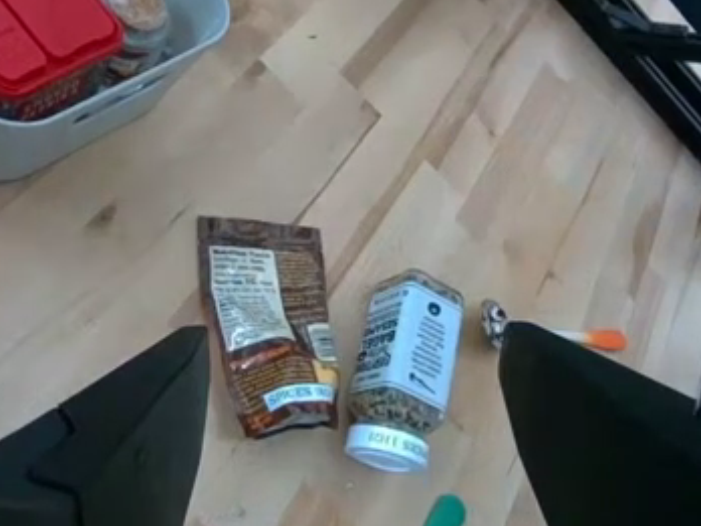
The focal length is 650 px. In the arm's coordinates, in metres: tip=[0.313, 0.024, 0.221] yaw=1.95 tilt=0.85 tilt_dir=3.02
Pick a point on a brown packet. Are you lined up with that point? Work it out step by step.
Brown packet: pixel (262, 321)
Spot straight below the gripper: (81, 435)
Offset right in the picture ≈ 0.087 m
Offset up in the picture ≈ 0.061 m
Picture right, in the arm's axes = (cos(yaw), sin(yaw)) = (cos(1.95), sin(1.95)) = (-0.370, 0.929)
Picture up, in the arm's axes = (-sin(yaw), cos(yaw)) = (-0.929, -0.370)
Move = offset right × picture right + offset up × picture up = 0.087 × (-0.370, 0.929) + 0.061 × (-0.929, -0.370) = (-0.089, 0.058) m
Goal = tip + move = (0.313, 0.024) + (-0.089, 0.058) = (0.224, 0.082) m
Length of the move = √((-0.089)² + 0.058²) = 0.106 m
Lined up (within 0.02 m)? 0.106 ≥ 0.02, so no
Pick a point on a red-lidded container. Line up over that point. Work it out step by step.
Red-lidded container: pixel (33, 33)
Spot straight below the gripper: (81, 435)
Offset right in the picture ≈ -0.053 m
Offset up in the picture ≈ 0.147 m
Picture right, in the arm's axes = (cos(yaw), sin(yaw)) = (cos(1.95), sin(1.95)) = (-0.370, 0.929)
Picture up, in the arm's axes = (-sin(yaw), cos(yaw)) = (-0.929, -0.370)
Move = offset right × picture right + offset up × picture up = -0.053 × (-0.370, 0.929) + 0.147 × (-0.929, -0.370) = (-0.117, -0.104) m
Goal = tip + move = (0.313, 0.024) + (-0.117, -0.104) = (0.196, -0.080) m
Length of the move = √((-0.117)² + (-0.104)²) = 0.157 m
Lined up before moving (within 0.02 m)? 0.157 ≥ 0.02, so no
